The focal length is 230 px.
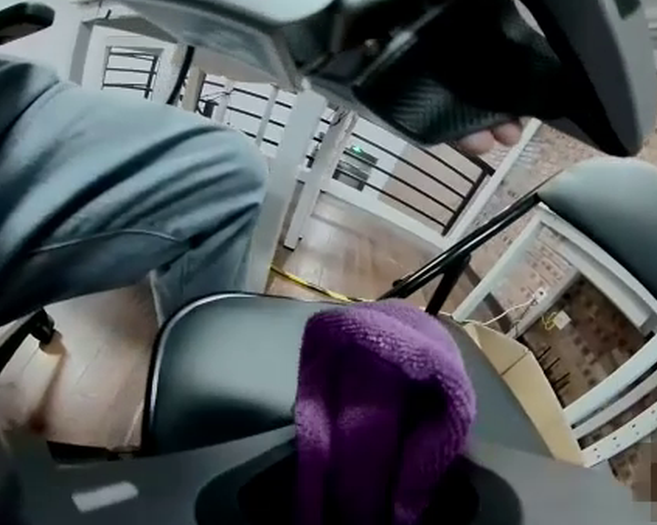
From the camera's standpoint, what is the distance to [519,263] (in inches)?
55.88

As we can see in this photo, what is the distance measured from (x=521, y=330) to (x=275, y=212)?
1541mm

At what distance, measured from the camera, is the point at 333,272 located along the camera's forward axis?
109.8 centimetres

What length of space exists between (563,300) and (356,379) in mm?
1634

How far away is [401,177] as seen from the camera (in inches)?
90.10

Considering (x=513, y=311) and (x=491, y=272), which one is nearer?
(x=491, y=272)

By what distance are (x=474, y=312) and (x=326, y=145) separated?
4.431 feet

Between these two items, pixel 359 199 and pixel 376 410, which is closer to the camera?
pixel 376 410

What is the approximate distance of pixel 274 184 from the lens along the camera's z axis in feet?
1.57

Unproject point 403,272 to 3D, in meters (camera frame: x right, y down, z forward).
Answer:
(0.459, 0.055, 1.410)

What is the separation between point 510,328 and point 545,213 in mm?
838

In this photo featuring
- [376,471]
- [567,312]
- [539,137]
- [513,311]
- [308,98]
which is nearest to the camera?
[376,471]

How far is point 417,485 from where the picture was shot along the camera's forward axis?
0.05 meters

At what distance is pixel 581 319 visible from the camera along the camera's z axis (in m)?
0.81

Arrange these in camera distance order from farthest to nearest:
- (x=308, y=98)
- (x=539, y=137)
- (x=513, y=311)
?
(x=539, y=137)
(x=513, y=311)
(x=308, y=98)

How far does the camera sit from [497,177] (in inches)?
73.54

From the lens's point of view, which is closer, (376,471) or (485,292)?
(376,471)

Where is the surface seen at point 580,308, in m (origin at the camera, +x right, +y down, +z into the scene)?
(1.371, 0.188, 0.842)

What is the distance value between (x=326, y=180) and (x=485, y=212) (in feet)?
5.17

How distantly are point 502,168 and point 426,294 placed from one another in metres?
1.61

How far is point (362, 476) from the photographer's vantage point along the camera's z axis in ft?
0.18

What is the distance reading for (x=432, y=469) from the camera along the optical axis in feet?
0.15

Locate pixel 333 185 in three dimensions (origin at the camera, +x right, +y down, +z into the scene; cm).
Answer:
(3.6, -74.7, 229.7)
